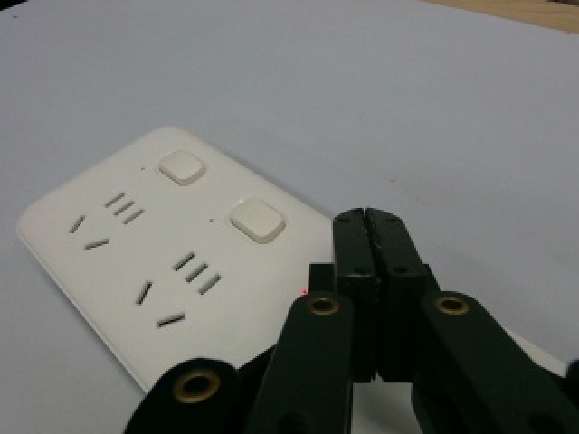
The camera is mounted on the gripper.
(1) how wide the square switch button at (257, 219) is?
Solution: 12 millimeters
